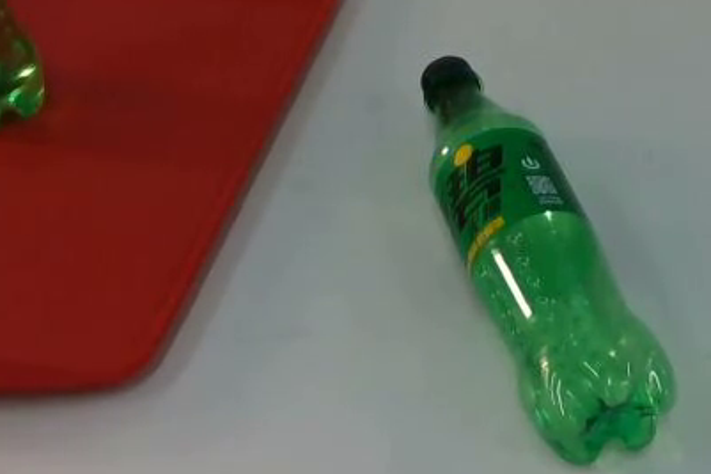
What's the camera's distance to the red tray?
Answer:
The range from the camera to the red tray is 0.664 m.
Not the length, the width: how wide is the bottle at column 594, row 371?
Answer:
The bottle at column 594, row 371 is approximately 0.057 m in width.
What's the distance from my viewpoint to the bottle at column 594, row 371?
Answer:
The scene depth at the bottle at column 594, row 371 is 0.438 m.
